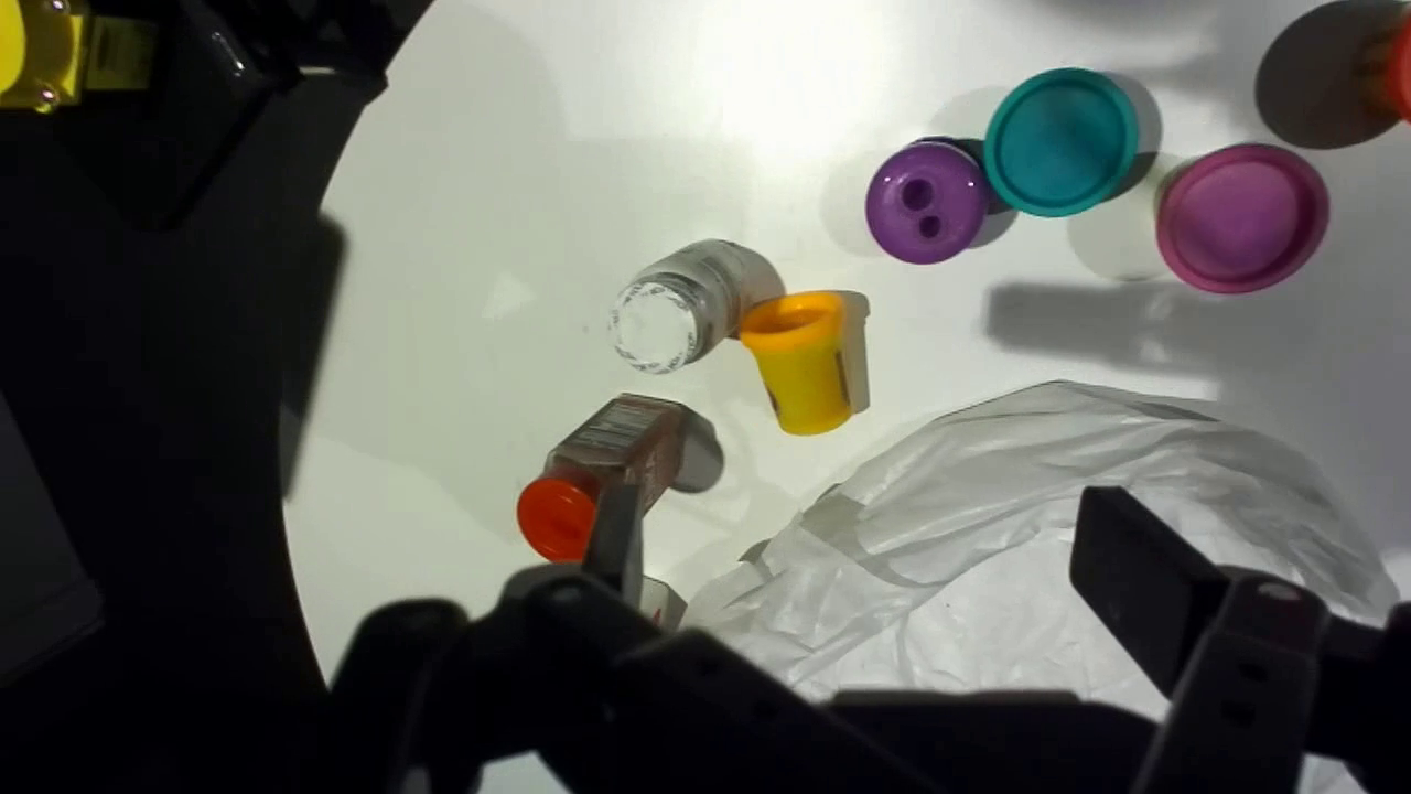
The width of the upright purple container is 4.6 centimeters.
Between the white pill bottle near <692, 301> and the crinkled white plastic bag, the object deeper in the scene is the crinkled white plastic bag.
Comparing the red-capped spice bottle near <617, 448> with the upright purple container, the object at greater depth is the red-capped spice bottle.
